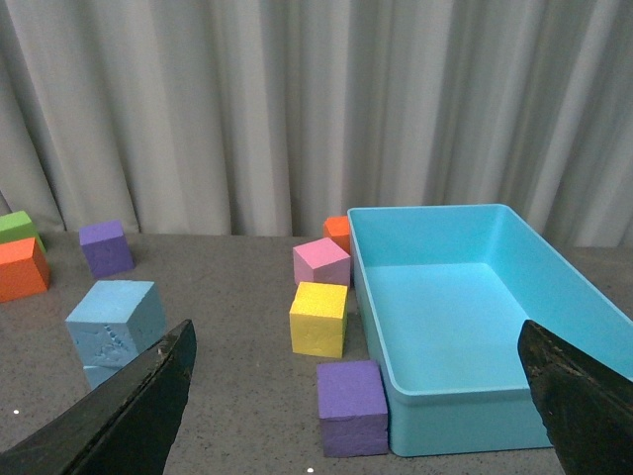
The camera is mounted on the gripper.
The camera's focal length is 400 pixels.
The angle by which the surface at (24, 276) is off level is 89 deg.
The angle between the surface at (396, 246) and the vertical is 2 deg.
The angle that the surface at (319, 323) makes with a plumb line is 2 deg.
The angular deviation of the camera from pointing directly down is 61 deg.
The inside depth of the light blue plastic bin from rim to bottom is 3.8 inches.
